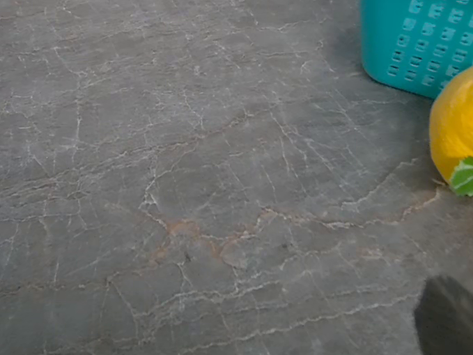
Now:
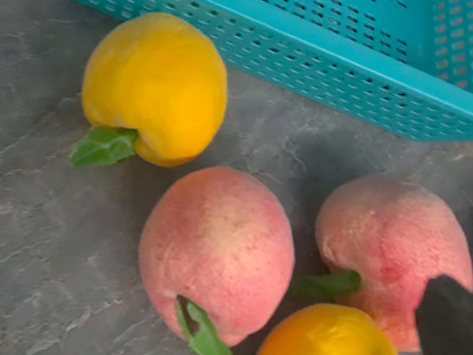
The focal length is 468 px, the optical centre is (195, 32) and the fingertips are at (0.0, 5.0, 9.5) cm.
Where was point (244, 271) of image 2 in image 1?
out of view
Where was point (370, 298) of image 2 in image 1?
out of view
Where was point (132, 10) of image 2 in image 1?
[459, 68]
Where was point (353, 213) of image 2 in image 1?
out of view
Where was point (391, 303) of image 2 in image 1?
out of view
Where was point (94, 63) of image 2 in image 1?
[446, 100]
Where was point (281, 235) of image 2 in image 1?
out of view
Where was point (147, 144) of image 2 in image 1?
out of view
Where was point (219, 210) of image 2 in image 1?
out of view
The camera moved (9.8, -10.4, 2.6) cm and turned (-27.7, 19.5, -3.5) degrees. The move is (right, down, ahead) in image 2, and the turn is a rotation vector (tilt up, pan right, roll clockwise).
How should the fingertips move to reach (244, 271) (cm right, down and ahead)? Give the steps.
Same point in image 1: out of view, so can't triangulate
Depth ≈ 19.6 cm
Right of the camera ≈ 2.1 cm
Down from the camera ≈ 9.4 cm
Offset = (right, down, depth) − fingertips = (2.1, 9.4, 19.6) − (0.0, 5.0, 9.5) = (2.1, 4.4, 10.1) cm
Between the fingers? no
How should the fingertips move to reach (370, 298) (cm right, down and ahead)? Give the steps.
Same point in image 1: out of view, so can't triangulate
Depth ≈ 23.5 cm
Right of the camera ≈ 8.8 cm
Down from the camera ≈ 12.5 cm
Offset = (right, down, depth) − fingertips = (8.8, 12.5, 23.5) − (0.0, 5.0, 9.5) = (8.8, 7.5, 14.0) cm
Between the fingers? no
